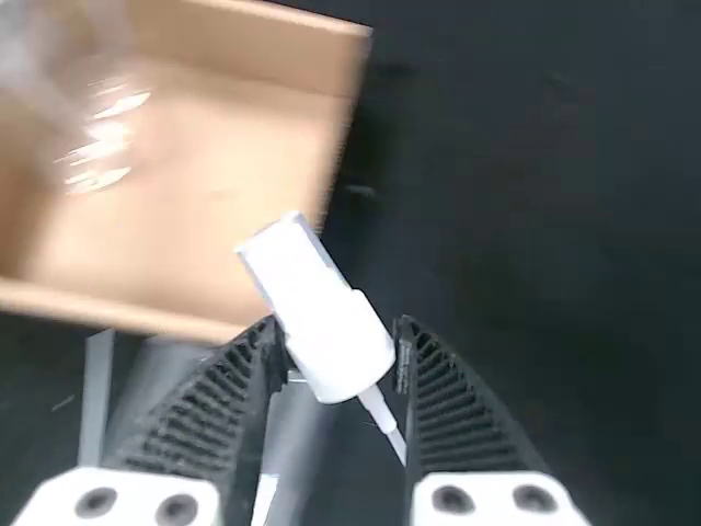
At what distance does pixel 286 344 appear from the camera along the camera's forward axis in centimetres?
12.5

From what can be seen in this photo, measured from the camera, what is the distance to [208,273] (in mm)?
237

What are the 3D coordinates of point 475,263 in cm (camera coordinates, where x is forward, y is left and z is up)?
(25.1, -6.6, -0.4)

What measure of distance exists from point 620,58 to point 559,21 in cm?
4.0

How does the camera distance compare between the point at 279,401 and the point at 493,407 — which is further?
the point at 279,401

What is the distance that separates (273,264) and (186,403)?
0.040m

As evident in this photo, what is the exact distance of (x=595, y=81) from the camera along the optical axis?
0.277 meters

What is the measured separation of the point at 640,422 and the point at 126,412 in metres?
0.239

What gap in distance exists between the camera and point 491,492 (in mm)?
77

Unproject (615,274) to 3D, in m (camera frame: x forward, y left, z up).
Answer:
(0.253, -0.137, -0.009)

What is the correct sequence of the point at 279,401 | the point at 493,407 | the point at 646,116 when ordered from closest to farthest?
the point at 493,407 → the point at 279,401 → the point at 646,116

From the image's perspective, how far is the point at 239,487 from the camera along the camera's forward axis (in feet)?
0.282

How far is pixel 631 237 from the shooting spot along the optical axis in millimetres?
258

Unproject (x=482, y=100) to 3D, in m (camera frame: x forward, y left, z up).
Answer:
(0.271, -0.075, 0.085)

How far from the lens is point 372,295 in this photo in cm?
24.5

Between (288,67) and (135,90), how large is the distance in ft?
0.268

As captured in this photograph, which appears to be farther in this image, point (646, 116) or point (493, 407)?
point (646, 116)

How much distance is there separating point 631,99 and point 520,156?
0.244ft

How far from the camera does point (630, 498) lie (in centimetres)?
23.1

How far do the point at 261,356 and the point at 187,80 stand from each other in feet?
0.651

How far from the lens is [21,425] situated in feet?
0.726

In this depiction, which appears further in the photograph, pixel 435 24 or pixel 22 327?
pixel 435 24

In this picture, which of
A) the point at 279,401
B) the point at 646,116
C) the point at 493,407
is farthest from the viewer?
the point at 646,116
